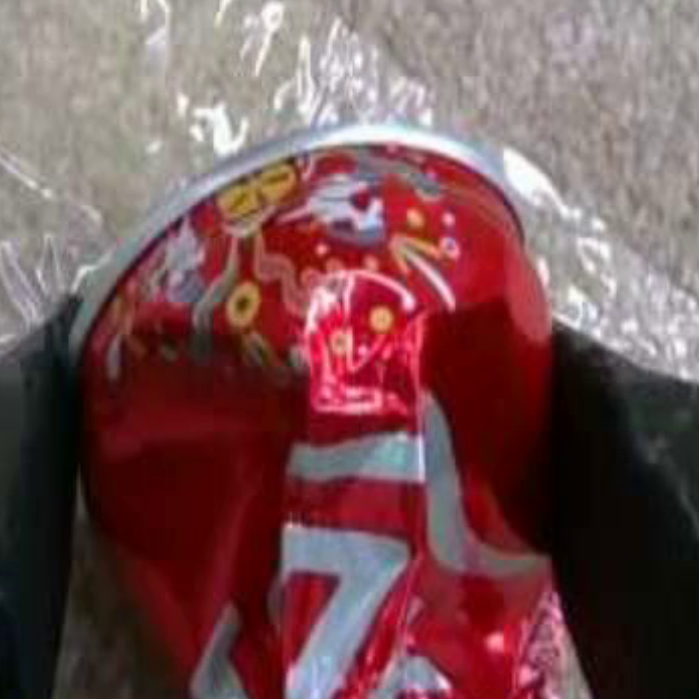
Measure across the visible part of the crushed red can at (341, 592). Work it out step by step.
True size ~ 4.7 cm
Edge pixels: (148, 621), (546, 563)
Size in pixels = sqrt((546 - 148)**2 + (621 - 563)**2) = 402 px
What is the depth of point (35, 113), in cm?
15.3
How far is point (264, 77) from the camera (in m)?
0.17
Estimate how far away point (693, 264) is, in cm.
18.8
